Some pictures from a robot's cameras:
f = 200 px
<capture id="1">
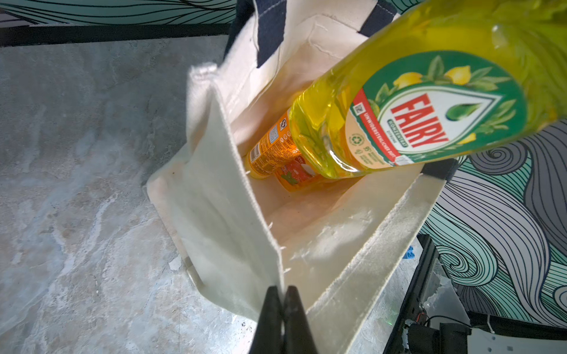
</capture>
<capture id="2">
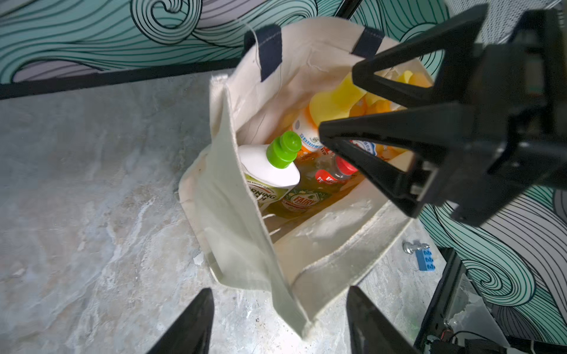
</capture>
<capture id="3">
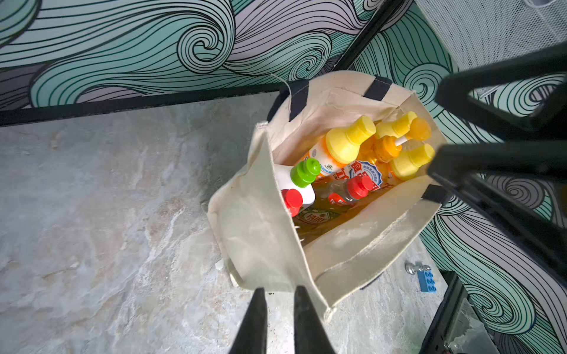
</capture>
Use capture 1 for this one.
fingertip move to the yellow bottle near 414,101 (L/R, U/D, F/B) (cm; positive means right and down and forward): [7.8, -7.5, 5.9]
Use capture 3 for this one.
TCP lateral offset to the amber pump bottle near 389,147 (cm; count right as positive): 16.6
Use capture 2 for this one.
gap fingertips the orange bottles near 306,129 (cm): 20.2
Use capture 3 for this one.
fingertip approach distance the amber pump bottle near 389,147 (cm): 22.4
